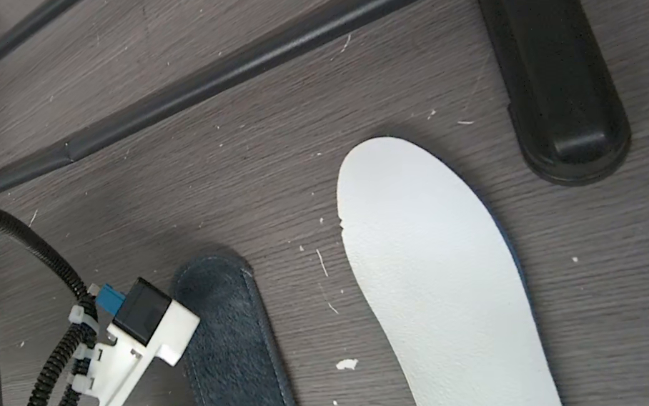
The distance from the camera to the surface at x=434, y=233 is 287 millimeters.
Seen from the camera, the surface at x=619, y=130 lies at a depth of 252 millimeters.
The range from the camera to the surface at x=368, y=116 is 319 millimeters.
Between the surface at x=505, y=92 and the surface at x=186, y=64, the one that lies farther from the camera is the surface at x=186, y=64.
